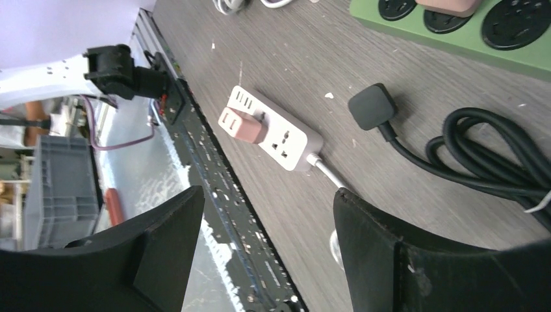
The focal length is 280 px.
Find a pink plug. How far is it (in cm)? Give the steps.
Pixel: (238, 123)
Opposite edges: (219, 118), (265, 133)
Size in the image = sqrt((265 - 219)**2 + (133 - 118)**2) = 48 px
Real size ~ 5.9 cm
Depth = focal length * real size / size in the image = 280 * 5.9 / 48 = 34.4 cm
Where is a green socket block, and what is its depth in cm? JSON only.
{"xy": [527, 61], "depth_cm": 18.1}
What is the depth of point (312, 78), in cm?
34.2
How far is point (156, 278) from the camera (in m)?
0.092
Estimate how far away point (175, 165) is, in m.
0.581
